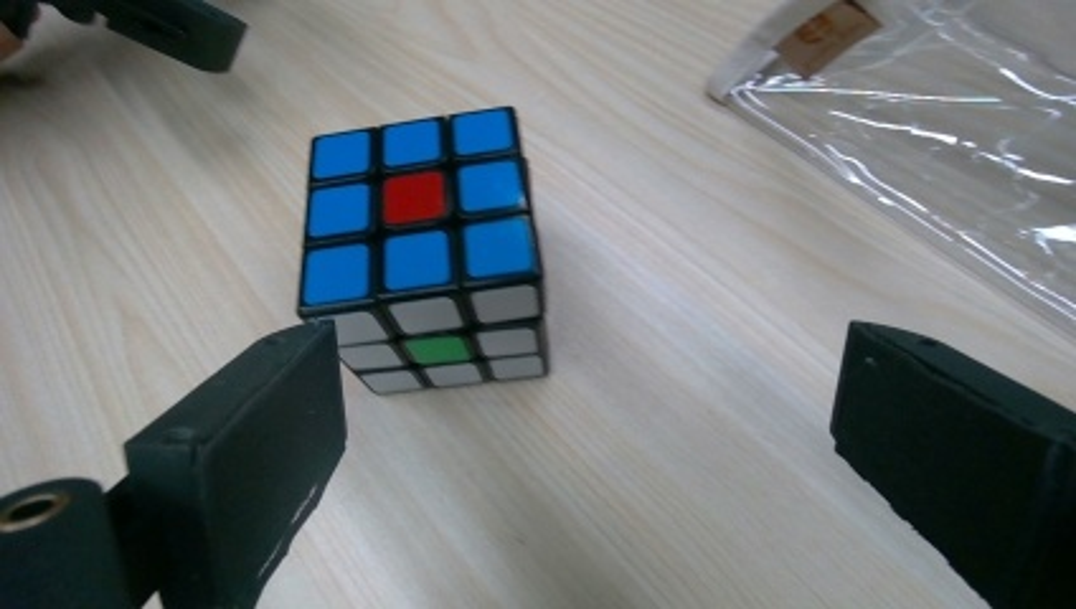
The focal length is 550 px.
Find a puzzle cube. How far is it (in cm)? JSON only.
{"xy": [419, 239], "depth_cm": 12.8}
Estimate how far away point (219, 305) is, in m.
0.191
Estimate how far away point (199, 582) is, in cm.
5.9
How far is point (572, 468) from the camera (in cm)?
15.7
